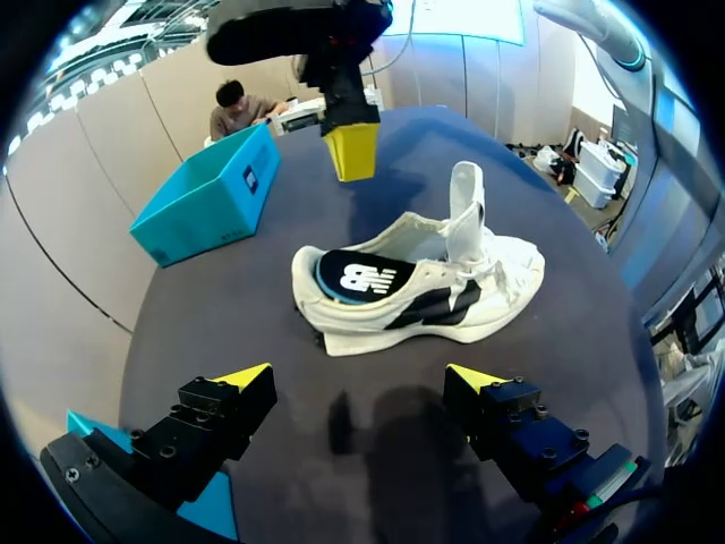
Operator: Who is nearer to the camera, the spot at pixel (391, 329) or the spot at pixel (374, 213)?
1: the spot at pixel (374, 213)
2: the spot at pixel (391, 329)
Robot: 2
Operator: Who is nearer to the camera, the spot at pixel (318, 95) or the spot at pixel (390, 271)?
1: the spot at pixel (390, 271)
2: the spot at pixel (318, 95)
Robot: 1
Operator: Who is nearer to the camera, the spot at pixel (453, 160) or the spot at pixel (168, 219)?
1: the spot at pixel (453, 160)
2: the spot at pixel (168, 219)
Robot: 2
Operator: If you stretched a string from the spot at pixel (391, 329) straight to the spot at pixel (539, 143), how long would it be?
1: 13648 millimeters
2: 1392 millimeters
3: 2980 millimeters
4: 6377 millimeters
Robot: 3
